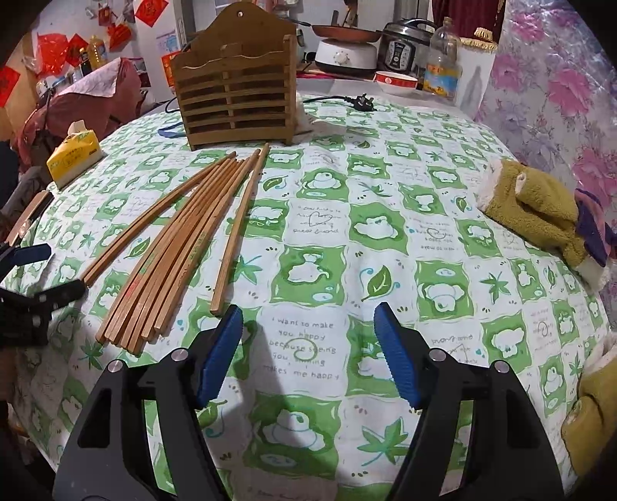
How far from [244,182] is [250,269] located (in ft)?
0.345

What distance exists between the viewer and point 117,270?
5.71 inches

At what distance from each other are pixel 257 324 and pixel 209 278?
47 millimetres

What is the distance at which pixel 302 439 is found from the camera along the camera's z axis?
83mm

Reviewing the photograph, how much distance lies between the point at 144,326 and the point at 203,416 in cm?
6.6

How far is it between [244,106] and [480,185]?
29.0cm

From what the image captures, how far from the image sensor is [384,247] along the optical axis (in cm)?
15.9

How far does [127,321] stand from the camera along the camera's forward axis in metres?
0.118

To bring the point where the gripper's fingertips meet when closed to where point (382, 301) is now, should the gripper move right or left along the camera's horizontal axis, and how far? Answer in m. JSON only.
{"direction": "right", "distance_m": 0.043}

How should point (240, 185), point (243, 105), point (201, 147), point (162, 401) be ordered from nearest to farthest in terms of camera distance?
point (162, 401), point (240, 185), point (243, 105), point (201, 147)

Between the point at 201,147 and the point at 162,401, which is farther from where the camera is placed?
the point at 201,147

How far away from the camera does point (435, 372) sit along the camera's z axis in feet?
0.211

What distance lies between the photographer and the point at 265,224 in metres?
0.175

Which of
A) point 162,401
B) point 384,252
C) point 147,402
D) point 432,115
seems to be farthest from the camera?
point 432,115

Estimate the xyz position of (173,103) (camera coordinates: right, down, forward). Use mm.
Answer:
(-386, -407, 504)

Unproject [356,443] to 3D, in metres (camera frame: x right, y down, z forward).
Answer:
(0.022, 0.092, 0.081)

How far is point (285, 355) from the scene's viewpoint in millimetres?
113

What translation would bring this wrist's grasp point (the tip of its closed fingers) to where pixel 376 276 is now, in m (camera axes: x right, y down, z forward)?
(0.042, -0.018, 0.015)

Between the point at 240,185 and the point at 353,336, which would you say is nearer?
the point at 353,336

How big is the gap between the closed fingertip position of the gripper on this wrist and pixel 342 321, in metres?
0.019

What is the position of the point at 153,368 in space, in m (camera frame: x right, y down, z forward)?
(-0.056, 0.044, 0.064)

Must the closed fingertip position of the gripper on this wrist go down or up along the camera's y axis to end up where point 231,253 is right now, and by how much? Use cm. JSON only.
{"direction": "up", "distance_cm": 3.2}

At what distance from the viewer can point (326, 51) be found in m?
0.610

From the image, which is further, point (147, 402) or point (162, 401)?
point (147, 402)

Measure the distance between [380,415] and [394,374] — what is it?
0.112 ft

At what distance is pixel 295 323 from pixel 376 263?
0.215 ft

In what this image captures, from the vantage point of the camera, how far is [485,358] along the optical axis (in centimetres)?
10.2
